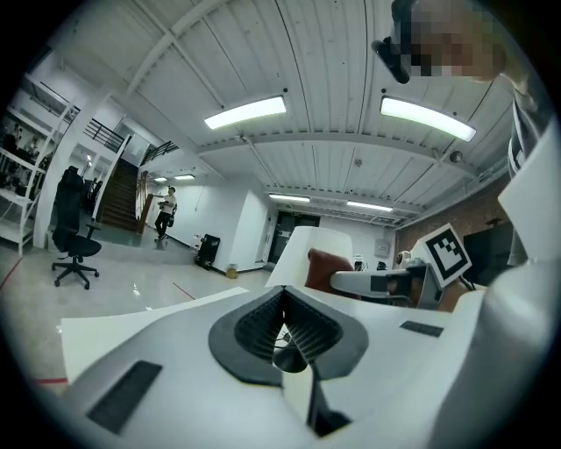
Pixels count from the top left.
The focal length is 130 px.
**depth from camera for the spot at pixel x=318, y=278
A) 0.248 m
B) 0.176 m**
B)

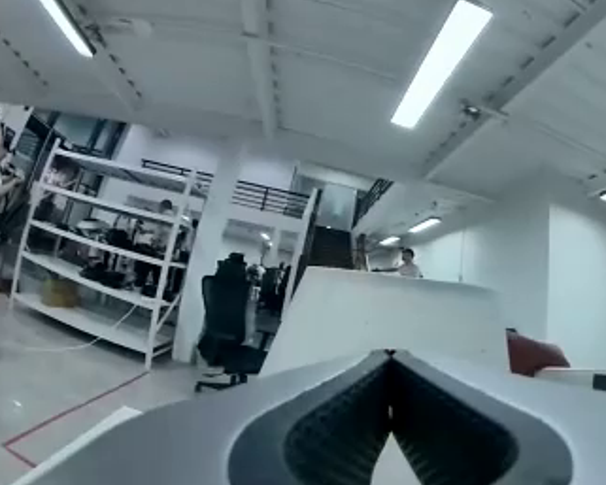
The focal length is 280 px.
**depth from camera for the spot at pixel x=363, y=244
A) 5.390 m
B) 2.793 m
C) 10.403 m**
A)

